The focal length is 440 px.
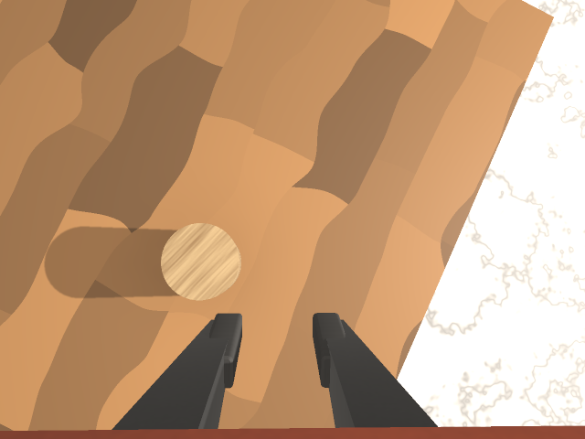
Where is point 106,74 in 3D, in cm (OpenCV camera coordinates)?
(-10.1, -7.9, 23.8)

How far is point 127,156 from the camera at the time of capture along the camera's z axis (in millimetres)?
234

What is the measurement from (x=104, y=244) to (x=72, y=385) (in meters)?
0.071

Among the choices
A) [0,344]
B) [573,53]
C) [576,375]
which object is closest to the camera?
[0,344]

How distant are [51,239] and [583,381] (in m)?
0.297

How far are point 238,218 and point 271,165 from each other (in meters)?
0.035

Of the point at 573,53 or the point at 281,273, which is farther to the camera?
the point at 573,53

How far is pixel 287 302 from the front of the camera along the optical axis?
9.15 inches

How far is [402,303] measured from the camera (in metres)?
0.238

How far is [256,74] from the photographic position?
0.805 feet

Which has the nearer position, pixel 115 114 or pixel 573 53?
pixel 115 114

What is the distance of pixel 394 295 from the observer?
238 millimetres

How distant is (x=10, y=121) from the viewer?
0.756 feet

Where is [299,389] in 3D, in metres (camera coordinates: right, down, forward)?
(0.004, 0.088, 0.228)

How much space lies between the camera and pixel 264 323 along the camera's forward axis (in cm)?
23.0

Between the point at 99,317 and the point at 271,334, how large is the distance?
88mm

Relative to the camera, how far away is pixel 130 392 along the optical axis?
220 millimetres

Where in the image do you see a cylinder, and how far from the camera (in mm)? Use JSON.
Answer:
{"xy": [200, 262], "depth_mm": 191}
